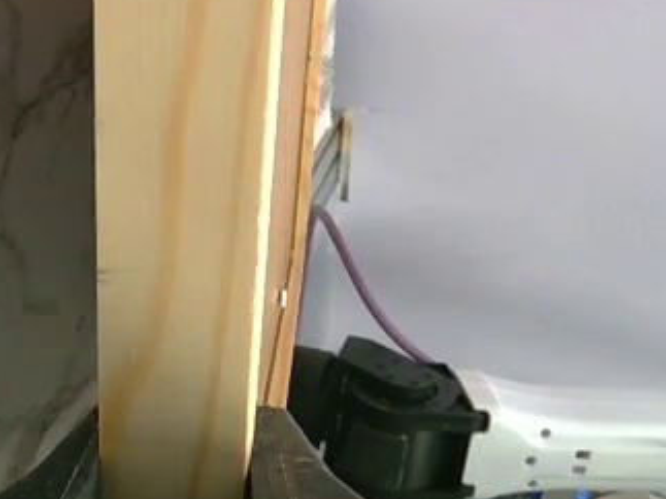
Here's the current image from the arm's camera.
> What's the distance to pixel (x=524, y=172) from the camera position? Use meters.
approx. 0.724 m
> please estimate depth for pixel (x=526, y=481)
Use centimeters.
approx. 46.6 cm
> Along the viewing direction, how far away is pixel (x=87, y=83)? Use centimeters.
approx. 27.9 cm
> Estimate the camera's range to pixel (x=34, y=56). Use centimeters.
approx. 24.3 cm
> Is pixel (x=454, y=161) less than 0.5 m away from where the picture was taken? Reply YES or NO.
NO
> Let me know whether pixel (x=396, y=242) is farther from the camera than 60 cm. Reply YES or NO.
YES
